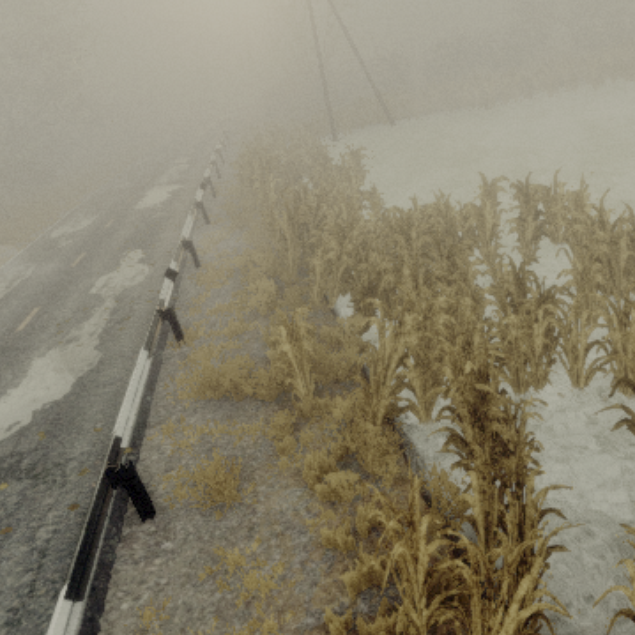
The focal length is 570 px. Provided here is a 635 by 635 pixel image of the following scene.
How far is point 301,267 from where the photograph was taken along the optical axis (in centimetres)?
1480

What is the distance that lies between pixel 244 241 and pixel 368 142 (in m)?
16.8

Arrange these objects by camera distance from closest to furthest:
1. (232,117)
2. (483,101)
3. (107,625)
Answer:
(107,625) < (483,101) < (232,117)

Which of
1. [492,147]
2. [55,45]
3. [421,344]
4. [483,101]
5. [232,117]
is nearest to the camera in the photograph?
[421,344]

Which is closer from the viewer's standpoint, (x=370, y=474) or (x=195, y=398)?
(x=370, y=474)

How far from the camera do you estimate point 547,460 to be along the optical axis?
701 centimetres

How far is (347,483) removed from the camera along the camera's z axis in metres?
6.76

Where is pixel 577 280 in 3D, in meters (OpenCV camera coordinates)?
(4.21, -0.61, 8.74)

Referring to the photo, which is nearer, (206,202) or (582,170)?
(582,170)

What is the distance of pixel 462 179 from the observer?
20.5 m

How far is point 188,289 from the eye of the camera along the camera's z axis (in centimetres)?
1522

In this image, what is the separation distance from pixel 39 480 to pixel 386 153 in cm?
2336

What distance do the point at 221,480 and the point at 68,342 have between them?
775cm

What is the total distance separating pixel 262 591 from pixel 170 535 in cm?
173

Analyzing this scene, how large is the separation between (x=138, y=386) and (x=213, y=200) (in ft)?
55.6

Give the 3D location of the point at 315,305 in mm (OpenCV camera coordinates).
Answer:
(6, -303, 12277)

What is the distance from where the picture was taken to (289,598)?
5971mm

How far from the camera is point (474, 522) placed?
5394mm

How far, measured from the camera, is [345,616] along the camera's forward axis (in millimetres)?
5392
